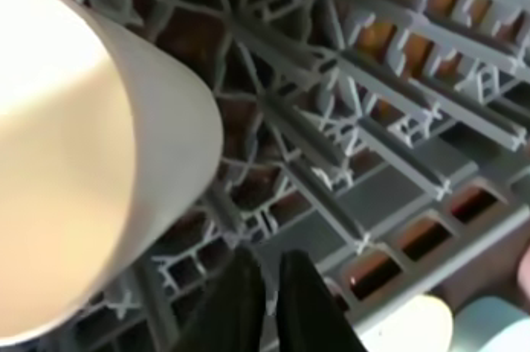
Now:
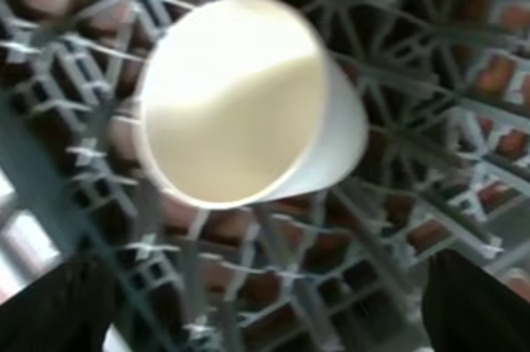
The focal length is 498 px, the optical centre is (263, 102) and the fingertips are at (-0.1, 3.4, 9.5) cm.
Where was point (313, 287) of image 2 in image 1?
[163, 270]
